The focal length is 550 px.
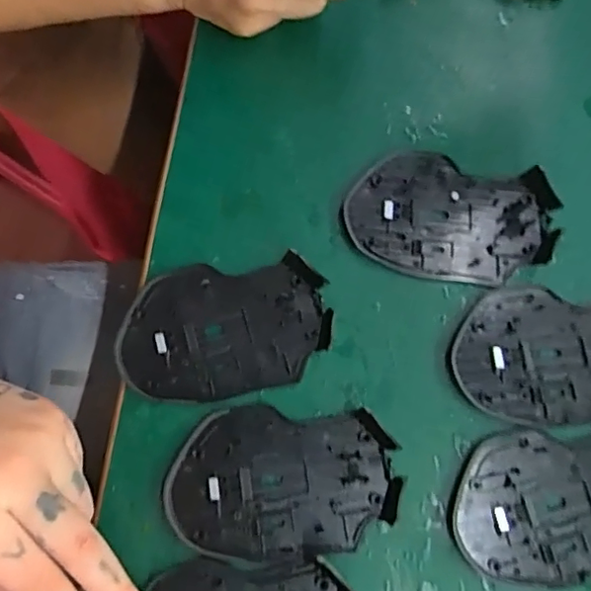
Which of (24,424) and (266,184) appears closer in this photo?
(24,424)

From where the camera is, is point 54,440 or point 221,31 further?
point 221,31

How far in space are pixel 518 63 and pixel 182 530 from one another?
0.340 meters

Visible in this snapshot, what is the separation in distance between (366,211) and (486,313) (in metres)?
0.089

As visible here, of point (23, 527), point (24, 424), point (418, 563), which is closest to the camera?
point (23, 527)

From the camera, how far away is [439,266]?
319mm

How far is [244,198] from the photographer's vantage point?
322mm

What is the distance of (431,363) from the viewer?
308 millimetres

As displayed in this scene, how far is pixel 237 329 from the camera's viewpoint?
11.94 inches

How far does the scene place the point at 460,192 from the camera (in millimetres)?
329

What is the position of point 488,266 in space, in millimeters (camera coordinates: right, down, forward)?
(109, -17, 319)

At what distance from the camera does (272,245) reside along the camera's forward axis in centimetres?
31.5

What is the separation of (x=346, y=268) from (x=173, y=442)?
135mm

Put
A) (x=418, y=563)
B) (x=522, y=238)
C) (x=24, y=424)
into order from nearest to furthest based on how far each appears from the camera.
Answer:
(x=24, y=424) → (x=418, y=563) → (x=522, y=238)

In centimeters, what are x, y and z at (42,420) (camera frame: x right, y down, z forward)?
(-12.2, 6.0, 26.1)

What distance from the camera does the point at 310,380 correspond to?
0.982 feet

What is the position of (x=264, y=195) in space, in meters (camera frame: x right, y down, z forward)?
(-0.018, -0.059, 0.323)

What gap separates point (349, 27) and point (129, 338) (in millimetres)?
234

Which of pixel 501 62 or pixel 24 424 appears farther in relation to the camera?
pixel 501 62

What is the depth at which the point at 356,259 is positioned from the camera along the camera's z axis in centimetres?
31.9

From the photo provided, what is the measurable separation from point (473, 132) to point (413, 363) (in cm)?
14.8

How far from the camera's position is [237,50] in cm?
34.1

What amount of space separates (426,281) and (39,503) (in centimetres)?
22.6
